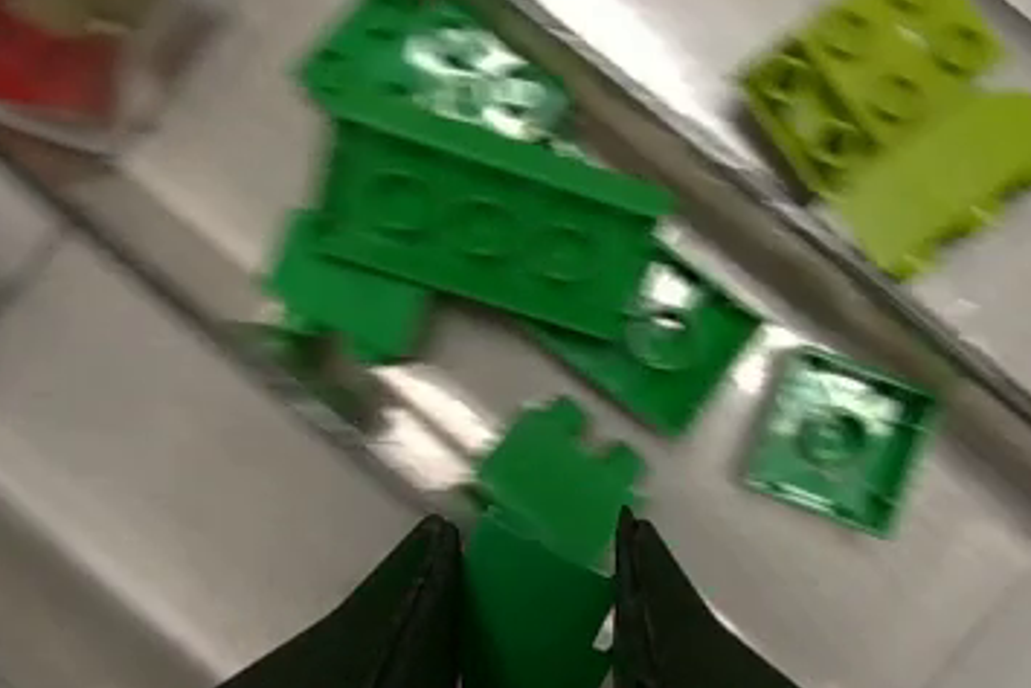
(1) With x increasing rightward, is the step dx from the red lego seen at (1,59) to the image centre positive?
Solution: yes
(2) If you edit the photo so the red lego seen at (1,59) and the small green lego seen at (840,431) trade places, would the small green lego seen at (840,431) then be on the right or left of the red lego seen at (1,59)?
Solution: left
